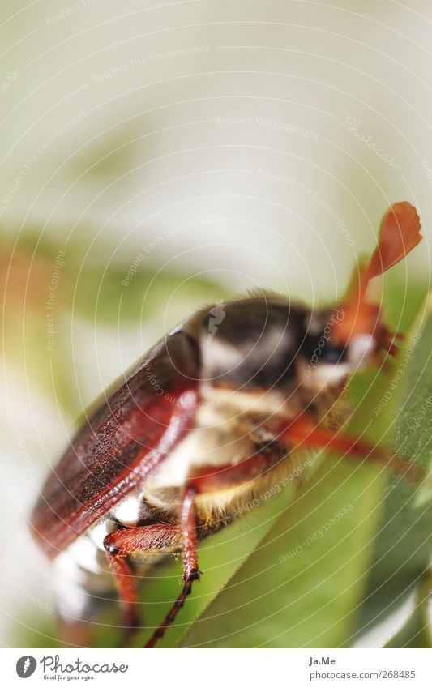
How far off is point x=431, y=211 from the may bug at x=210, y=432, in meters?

0.018 m.

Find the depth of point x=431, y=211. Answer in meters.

0.049 m.

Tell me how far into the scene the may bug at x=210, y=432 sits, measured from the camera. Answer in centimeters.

4.5 cm.

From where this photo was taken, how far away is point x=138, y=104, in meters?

0.048 m.

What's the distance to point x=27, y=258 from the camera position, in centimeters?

4.8 cm.

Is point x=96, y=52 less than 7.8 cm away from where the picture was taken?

Yes.

